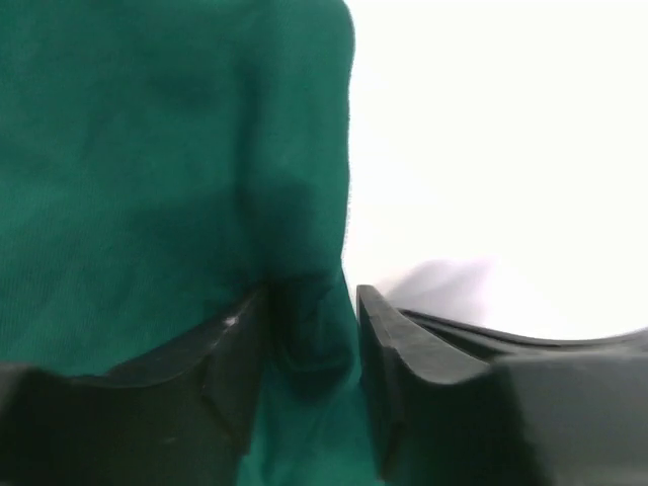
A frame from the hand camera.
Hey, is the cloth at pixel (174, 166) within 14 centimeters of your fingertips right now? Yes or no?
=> Yes
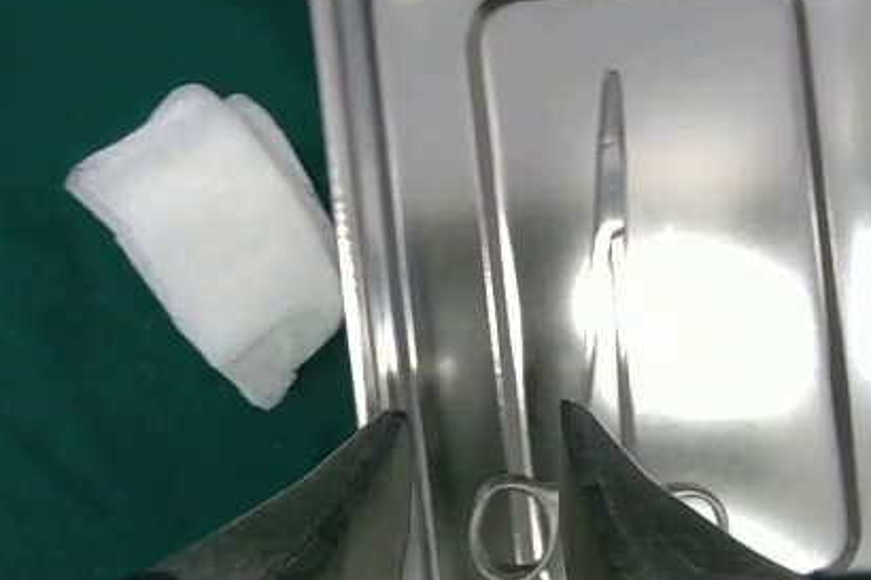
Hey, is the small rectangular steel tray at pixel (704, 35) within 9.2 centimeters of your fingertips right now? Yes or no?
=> No
